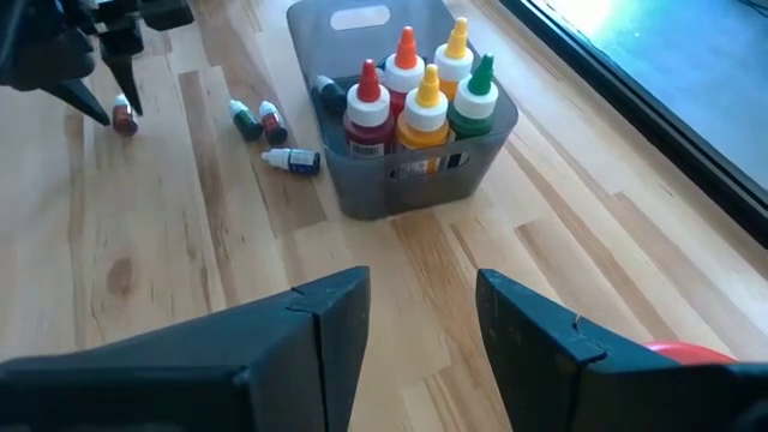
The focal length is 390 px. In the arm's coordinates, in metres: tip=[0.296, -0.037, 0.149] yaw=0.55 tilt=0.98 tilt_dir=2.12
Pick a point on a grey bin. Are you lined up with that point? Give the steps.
Grey bin: pixel (414, 168)
Going straight down, the gripper lands at: (409, 398)
Error right in the picture ≈ 0.004 m
Error up in the picture ≈ 0.128 m
Picture right, in the arm's axes = (cos(yaw), sin(yaw)) = (cos(0.55), sin(0.55)) = (0.853, 0.523)
Picture up, in the arm's axes = (-sin(yaw), cos(yaw)) = (-0.523, 0.853)
Move = error right × picture right + error up × picture up = 0.004 × (0.853, 0.523) + 0.128 × (-0.523, 0.853) = (-0.064, 0.111) m
New position = tip + move = (0.296, -0.037) + (-0.064, 0.111) = (0.232, 0.074) m
Length of the move = √((-0.064)² + 0.111²) = 0.128 m
Lined up (within 0.02 m)? 0.128 ≥ 0.02, so no
